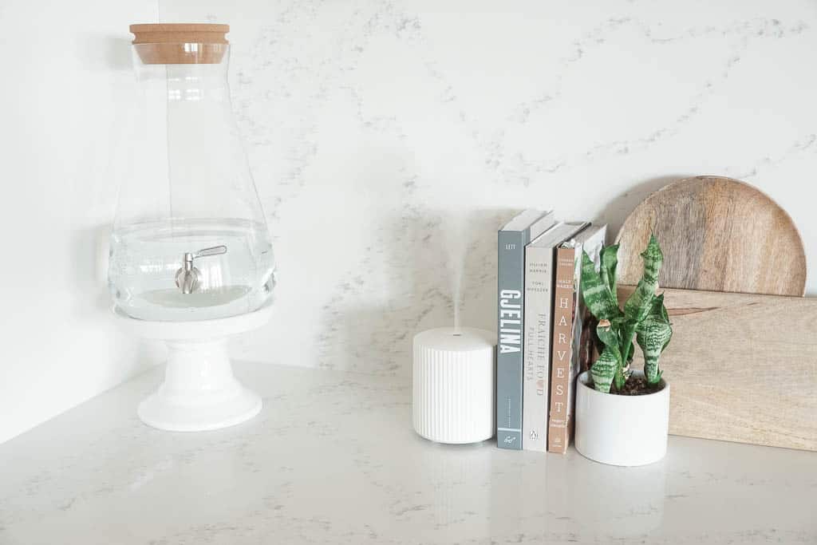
> Tell me if the white ribbed diffuser @ 454,385 is wider than 0.2 m. (yes/no)
No.
> Find the bigger object: the white ribbed diffuser @ 454,385 or the cork lid @ 179,42.
white ribbed diffuser
> Planning a pinch grasp on the white ceramic planter @ 621,424: how wide is it in meters?
0.11
> Give me the range from the camera to the book spine @ 510,339. [meters]
1.64
> Would a 0.4 m slot accommodate the white ceramic cake stand @ 197,373 widthwise? (yes/no)
Yes.
> How wide does the hand have to open to take the book spine @ 510,339 in meters?
0.03
